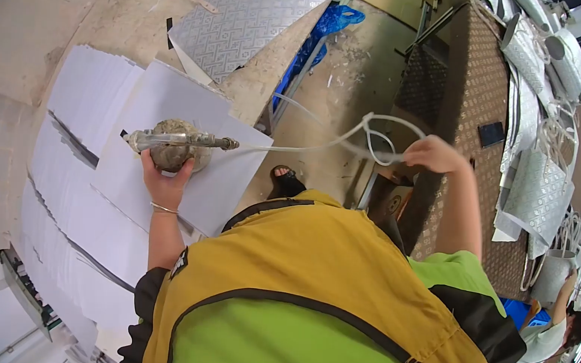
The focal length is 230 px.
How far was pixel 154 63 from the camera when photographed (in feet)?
1.49

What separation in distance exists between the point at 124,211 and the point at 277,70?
53.4 cm

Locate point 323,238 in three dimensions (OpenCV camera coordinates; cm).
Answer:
(3.3, 5.7, 22.6)

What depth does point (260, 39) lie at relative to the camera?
508mm

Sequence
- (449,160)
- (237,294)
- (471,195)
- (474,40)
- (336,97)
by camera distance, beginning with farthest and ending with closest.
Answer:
(336,97)
(474,40)
(449,160)
(471,195)
(237,294)

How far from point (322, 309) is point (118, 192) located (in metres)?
0.56

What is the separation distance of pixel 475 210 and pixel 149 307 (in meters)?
0.53

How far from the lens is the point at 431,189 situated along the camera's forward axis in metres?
0.62

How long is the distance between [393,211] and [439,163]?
0.71 meters

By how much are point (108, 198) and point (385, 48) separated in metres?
1.66

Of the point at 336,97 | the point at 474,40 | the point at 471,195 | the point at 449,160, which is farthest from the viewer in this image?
the point at 336,97

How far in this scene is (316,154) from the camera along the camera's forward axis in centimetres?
126.6

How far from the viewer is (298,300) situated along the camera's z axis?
18.0 centimetres

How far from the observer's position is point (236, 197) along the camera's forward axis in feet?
1.66

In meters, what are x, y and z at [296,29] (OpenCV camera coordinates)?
(0.018, -0.403, 0.516)

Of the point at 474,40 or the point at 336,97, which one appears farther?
the point at 336,97

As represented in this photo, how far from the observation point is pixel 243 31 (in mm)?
501

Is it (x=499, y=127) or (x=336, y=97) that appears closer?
(x=499, y=127)

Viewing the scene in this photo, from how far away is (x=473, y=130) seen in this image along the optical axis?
567 mm

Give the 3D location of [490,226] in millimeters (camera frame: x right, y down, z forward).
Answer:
(735, 170, 593)

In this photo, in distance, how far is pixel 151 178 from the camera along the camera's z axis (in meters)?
0.36

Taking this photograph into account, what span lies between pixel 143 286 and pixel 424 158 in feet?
1.68

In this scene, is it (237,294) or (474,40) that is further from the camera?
(474,40)
